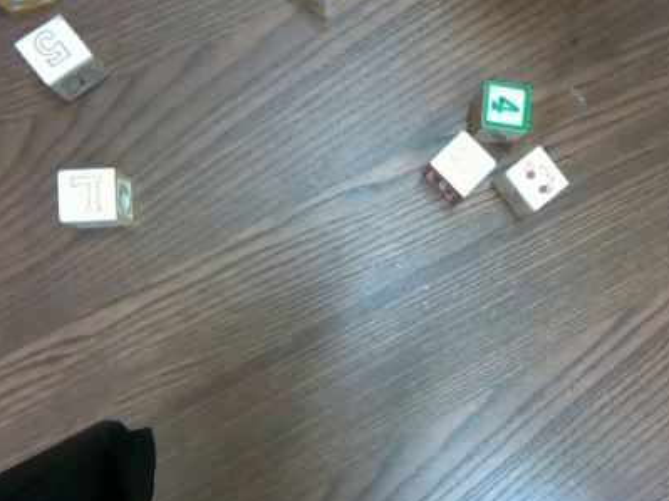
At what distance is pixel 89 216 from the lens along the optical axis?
12.58 inches

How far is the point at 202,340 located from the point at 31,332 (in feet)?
0.325

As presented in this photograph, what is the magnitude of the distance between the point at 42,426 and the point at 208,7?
0.277m

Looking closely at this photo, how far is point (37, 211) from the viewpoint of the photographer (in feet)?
1.151

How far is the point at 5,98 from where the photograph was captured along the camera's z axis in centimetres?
35.6

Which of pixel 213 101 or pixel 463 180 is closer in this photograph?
pixel 463 180

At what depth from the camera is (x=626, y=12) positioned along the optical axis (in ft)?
1.196

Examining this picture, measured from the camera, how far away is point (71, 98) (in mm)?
350

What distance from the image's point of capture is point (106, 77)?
358 mm

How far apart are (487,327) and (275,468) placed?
0.160 metres

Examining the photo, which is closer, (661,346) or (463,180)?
(463,180)

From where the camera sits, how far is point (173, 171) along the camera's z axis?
0.353 meters

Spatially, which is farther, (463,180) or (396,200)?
(396,200)

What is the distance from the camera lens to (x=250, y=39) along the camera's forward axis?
36.1 cm

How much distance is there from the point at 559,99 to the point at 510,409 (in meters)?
0.213

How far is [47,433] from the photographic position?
34.1 centimetres

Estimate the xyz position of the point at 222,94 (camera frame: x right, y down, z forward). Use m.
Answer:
(-0.070, -0.098, 0.357)

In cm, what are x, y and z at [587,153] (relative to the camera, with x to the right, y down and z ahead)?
(17.4, -6.7, 35.7)

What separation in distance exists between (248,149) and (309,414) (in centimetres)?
17.1

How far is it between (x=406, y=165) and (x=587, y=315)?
6.24 inches

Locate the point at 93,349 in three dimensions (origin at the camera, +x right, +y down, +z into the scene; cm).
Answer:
(-14.4, 6.0, 34.5)
